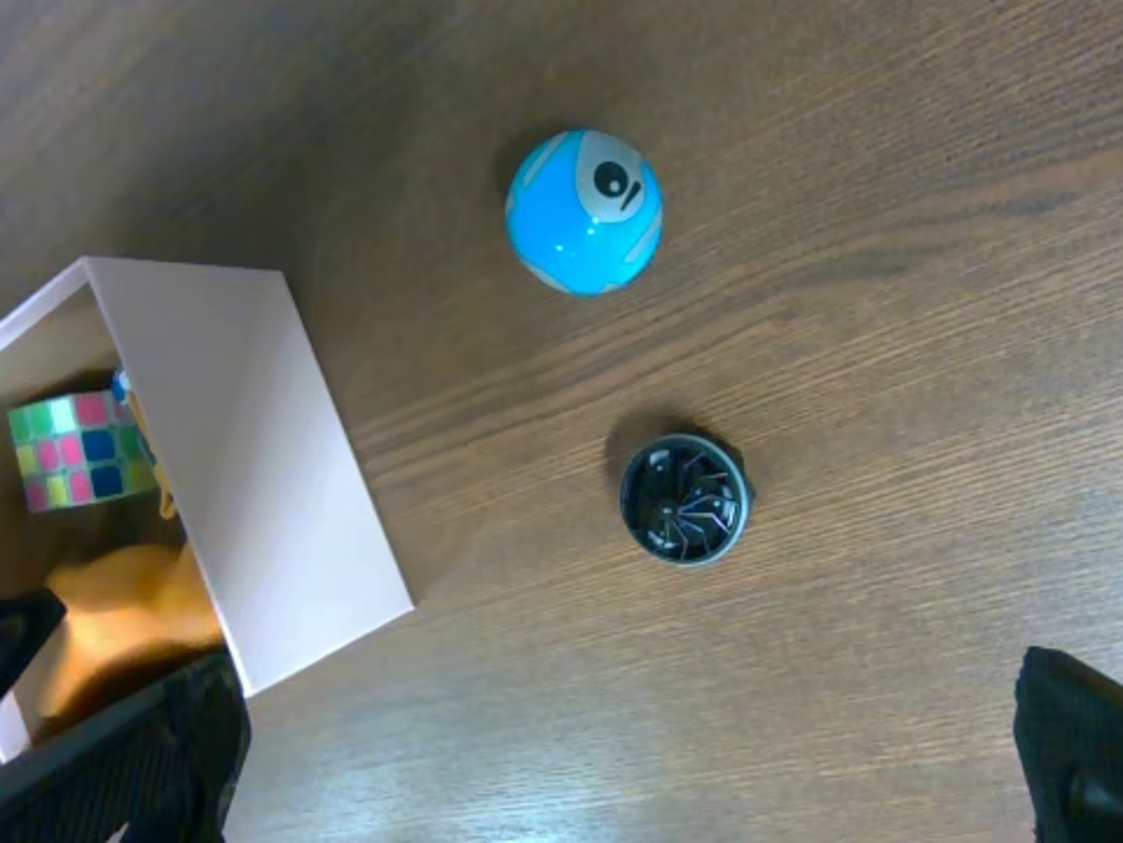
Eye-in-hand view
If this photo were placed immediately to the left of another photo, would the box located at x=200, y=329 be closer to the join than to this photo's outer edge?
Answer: no
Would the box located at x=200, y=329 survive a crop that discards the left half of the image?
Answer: no
